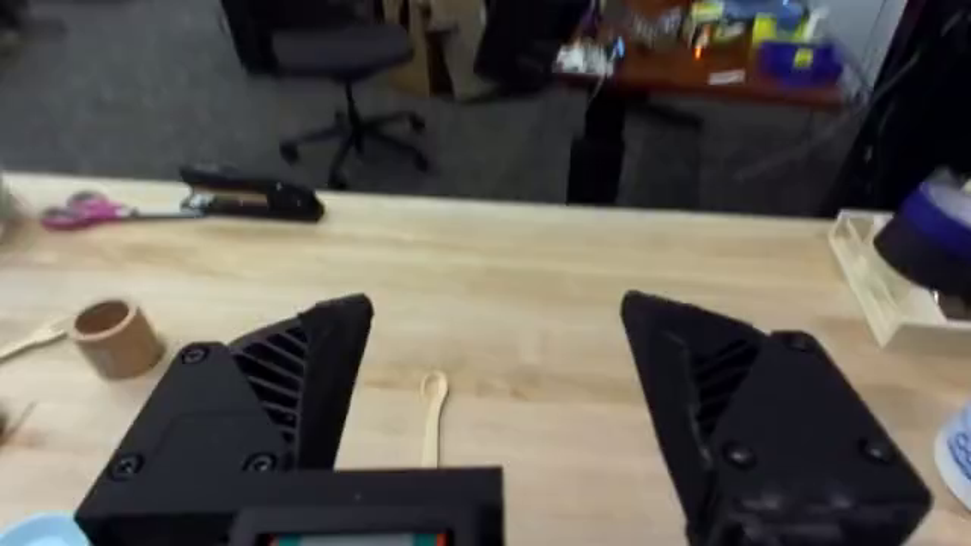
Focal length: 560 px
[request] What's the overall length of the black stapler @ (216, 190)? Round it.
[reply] Approximately 0.16 metres.
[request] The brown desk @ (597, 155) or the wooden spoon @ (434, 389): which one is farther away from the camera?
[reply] The brown desk is more distant.
